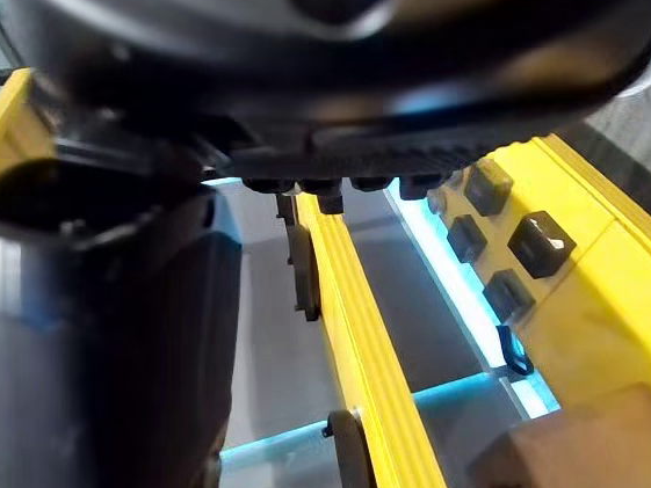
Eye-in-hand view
What distance separates point column 50, row 276 from the camera in millimeters?
Maybe 40 mm.
Along the viewing direction, how far away is point column 199, row 336 in millimeters?
60 mm.
If you stretched a string from point column 199, row 336 straight to point column 631, row 145, how long would it be in millimeters?
Roughly 1020 mm in a straight line.
Please tell me the depth of point column 81, row 413 as seen from the camera. Measure in millimeters.
I'd estimate 41 mm.
If I'm looking through this camera, how far away is point column 590, row 363 in millimeters?
It's 726 mm away.
Quick one: depth of point column 631, row 145 in millimeters?
Looks like 781 mm.
